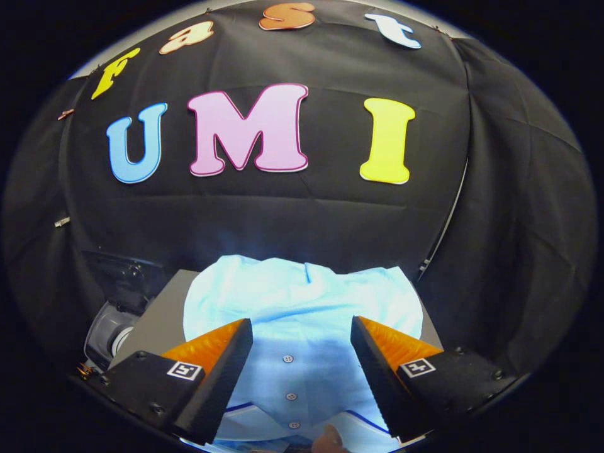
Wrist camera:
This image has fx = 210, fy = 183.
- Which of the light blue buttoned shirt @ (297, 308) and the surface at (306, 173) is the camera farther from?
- the surface at (306, 173)
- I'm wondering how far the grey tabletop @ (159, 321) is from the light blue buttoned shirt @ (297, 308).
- approximately 18.8 centimeters
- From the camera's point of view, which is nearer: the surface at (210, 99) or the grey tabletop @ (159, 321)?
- the grey tabletop @ (159, 321)
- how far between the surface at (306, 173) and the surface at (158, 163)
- approximately 47.4 centimeters
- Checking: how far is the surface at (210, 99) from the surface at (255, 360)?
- approximately 66.8 centimeters
